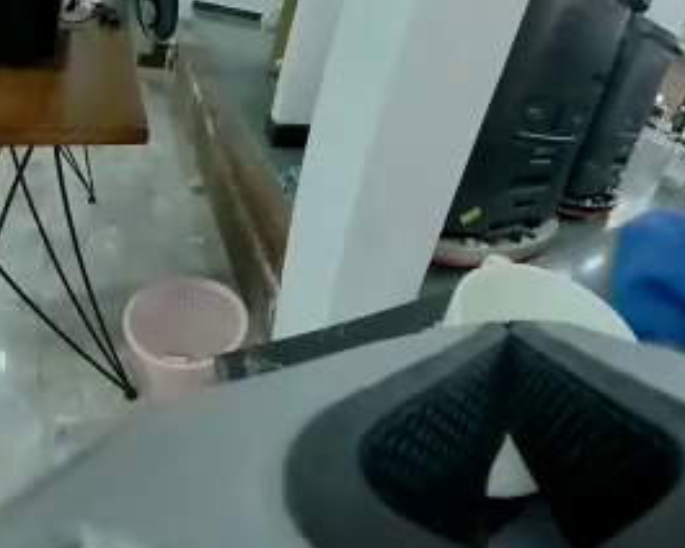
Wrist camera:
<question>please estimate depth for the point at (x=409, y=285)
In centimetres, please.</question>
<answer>about 91.5 cm</answer>
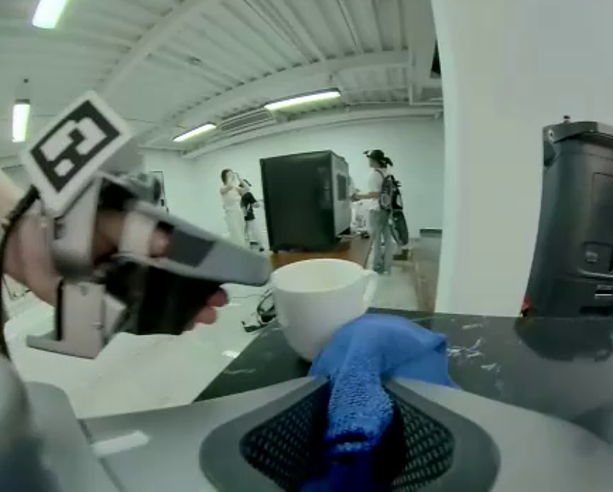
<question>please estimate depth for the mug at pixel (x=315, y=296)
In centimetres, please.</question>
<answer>about 14.8 cm</answer>
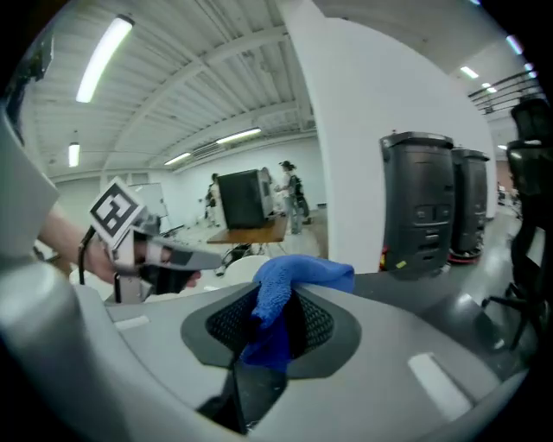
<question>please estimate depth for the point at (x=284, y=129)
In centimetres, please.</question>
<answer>about 350.6 cm</answer>
